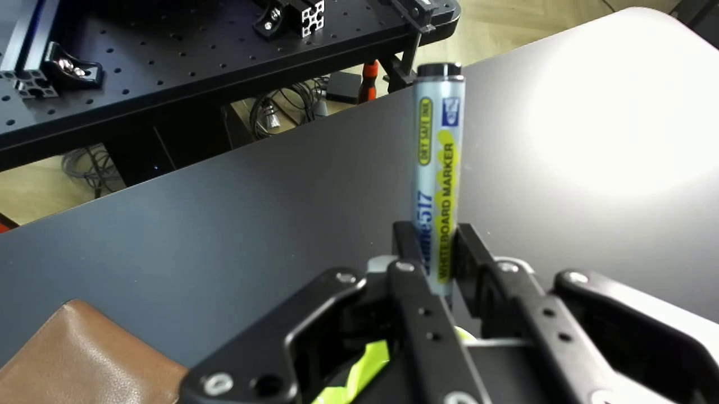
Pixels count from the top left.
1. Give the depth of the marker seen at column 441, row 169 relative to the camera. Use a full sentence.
The camera depth at the marker seen at column 441, row 169 is 15.6 centimetres.
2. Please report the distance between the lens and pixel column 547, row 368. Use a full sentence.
In this image, the depth of pixel column 547, row 368 is roughly 8.2 centimetres.
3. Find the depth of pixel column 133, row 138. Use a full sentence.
The camera is separated from pixel column 133, row 138 by 44.3 centimetres.
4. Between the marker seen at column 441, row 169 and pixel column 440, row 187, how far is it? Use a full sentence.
The marker seen at column 441, row 169 lies at a distance from pixel column 440, row 187 of about 0.7 centimetres.
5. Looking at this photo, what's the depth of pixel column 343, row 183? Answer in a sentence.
The distance between the camera and pixel column 343, row 183 comes out to 38.6 centimetres.
